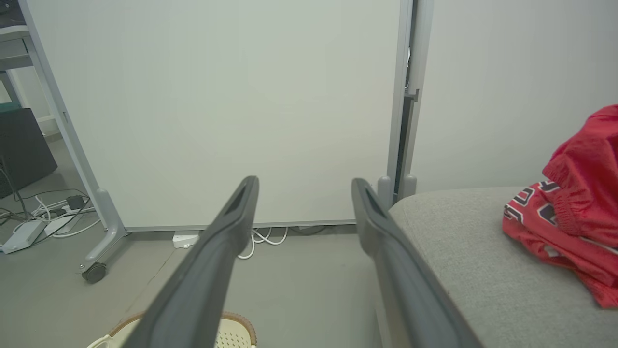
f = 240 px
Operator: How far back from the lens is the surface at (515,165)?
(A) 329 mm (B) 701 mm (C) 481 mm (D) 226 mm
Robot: B
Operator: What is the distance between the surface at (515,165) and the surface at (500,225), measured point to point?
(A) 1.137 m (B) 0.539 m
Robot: B
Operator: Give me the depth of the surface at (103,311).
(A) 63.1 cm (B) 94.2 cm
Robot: A
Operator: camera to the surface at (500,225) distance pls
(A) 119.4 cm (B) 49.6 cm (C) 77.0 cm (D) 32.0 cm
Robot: D
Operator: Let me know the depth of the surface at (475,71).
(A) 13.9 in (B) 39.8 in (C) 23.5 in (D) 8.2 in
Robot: C
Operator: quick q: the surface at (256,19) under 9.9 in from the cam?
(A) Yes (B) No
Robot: B
